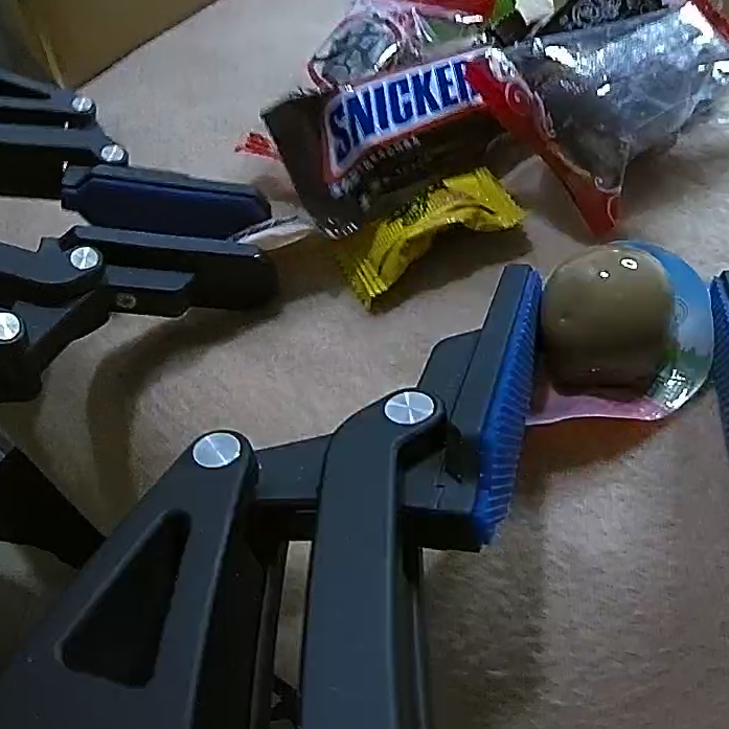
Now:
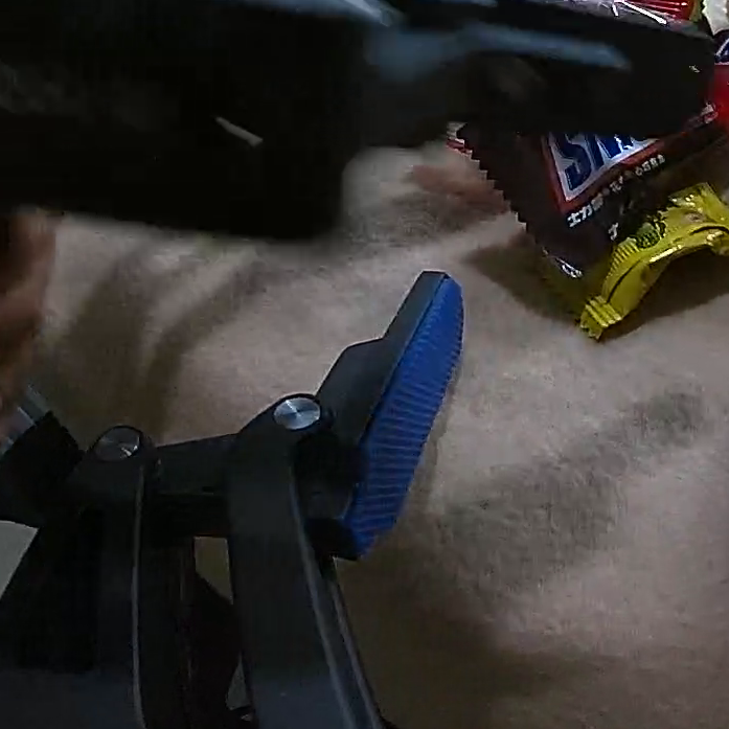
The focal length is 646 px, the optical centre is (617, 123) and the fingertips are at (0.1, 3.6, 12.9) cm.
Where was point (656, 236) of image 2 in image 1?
[418, 215]
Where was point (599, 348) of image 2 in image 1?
[374, 319]
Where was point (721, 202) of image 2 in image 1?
[495, 183]
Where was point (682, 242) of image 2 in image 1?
[437, 219]
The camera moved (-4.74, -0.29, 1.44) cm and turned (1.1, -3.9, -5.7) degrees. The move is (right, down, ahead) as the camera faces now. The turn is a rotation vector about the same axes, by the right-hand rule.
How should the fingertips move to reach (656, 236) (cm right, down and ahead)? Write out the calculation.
Same point in image 1: (418, 215)
Lens distortion: small
With the camera's turn undone = (418, 215) rotated by (-1.1, 3.9, 5.7) degrees = (456, 208)
Shift in x = 456 - 656 = -200 px
Pixels from centre = 456 - 617 = -161 px
Depth = (focal length * move right - pixels from centre * move ahead) / shift = (646 * (-4.74) - (-161) * 1.44) / (-200) = (-3062.04 - (-231.84)) / (-200) = -2830.2 / (-200) = 14.2 cm
Right of the camera = (x - centre x) * depth / focal length = (656 - 617) * 14.2 / 646 = 0.9 cm
Down from the camera = (y - centre y) * depth / focal length = (236 - 123) * 14.2 / 646 = 2.5 cm
Offset = (right, down, depth) - fingertips = (0.9, 2.5, 14.2) - (0.1, 3.6, 12.9) = (0.8, -1.1, 1.3) cm
Between the fingers? no
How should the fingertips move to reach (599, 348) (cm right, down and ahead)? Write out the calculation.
Same point in image 1: (374, 319)
Lens distortion: too large to triangulate
Depth: about 12.3 cm
Right of the camera: about -0.4 cm
Down from the camera: about 4.5 cm
Offset = (right, down, depth) - fingertips = (-0.4, 4.5, 12.3) - (0.1, 3.6, 12.9) = (-0.5, 0.9, -0.6) cm
Between the fingers? yes
